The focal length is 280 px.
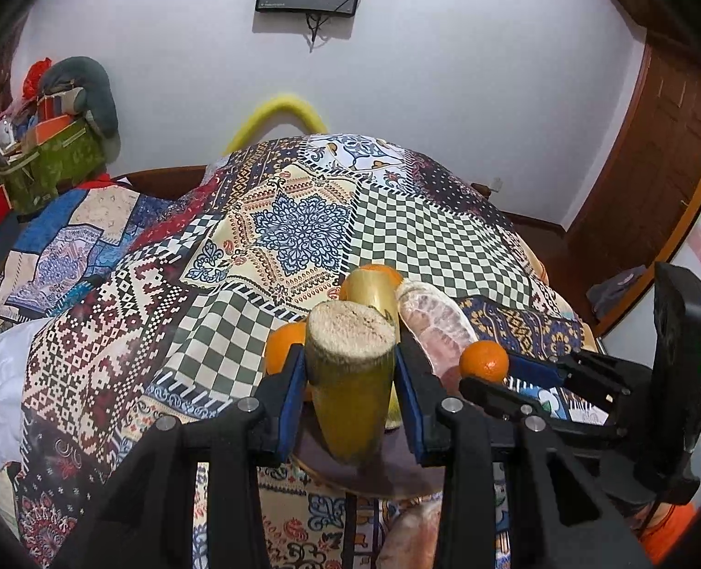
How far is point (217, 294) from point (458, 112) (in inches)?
55.68

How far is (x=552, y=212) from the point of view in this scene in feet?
5.613

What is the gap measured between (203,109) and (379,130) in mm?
836

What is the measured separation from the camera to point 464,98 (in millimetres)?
1085

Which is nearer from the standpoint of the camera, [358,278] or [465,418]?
[465,418]

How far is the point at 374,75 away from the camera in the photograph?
98.9 centimetres

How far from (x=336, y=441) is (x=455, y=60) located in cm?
145.2

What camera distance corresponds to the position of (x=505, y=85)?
3.330 feet

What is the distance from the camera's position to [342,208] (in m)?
0.367

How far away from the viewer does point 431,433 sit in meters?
0.069

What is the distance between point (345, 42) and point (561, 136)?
1392 mm

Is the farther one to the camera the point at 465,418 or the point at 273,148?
the point at 273,148

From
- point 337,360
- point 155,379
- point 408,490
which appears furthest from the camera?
point 155,379

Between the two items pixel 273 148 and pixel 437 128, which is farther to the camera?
pixel 437 128

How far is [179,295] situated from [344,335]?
0.202 metres

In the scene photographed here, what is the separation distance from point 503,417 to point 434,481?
0.061 m

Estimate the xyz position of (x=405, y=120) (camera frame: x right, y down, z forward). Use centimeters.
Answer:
(26.0, -78.1, 117.0)

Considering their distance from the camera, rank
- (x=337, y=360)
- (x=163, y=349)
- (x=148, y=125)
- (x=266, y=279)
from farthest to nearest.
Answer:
1. (x=148, y=125)
2. (x=266, y=279)
3. (x=163, y=349)
4. (x=337, y=360)

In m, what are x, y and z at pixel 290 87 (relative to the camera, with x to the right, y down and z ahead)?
(-0.261, -0.846, 0.986)

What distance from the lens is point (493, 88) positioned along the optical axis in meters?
1.034

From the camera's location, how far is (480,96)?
1074 millimetres

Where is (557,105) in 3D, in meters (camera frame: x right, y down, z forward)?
(1.208, -1.040, 1.060)

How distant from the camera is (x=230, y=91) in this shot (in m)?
0.938
